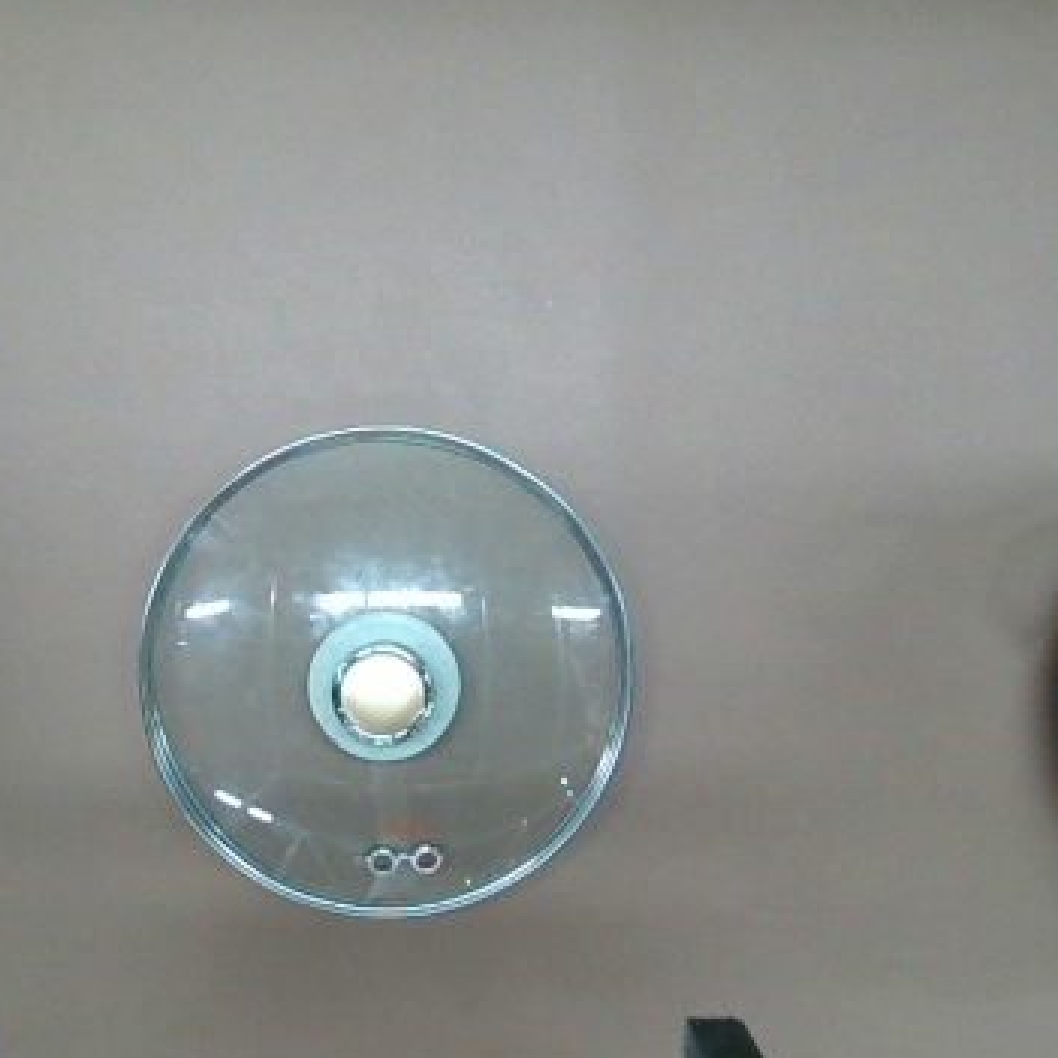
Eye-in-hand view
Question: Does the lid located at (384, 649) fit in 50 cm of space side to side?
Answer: Yes.

